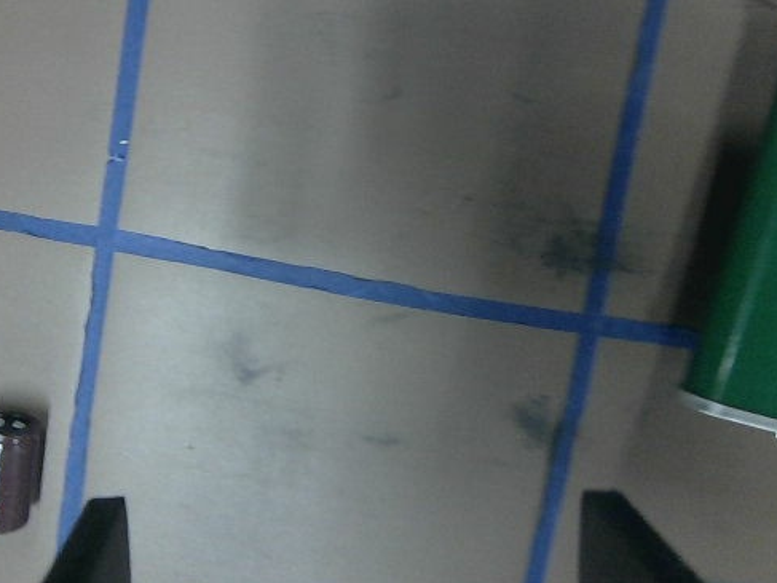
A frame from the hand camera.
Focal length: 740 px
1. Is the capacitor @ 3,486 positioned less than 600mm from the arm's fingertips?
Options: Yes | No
Yes
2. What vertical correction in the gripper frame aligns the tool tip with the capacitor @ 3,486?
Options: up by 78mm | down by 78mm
down by 78mm
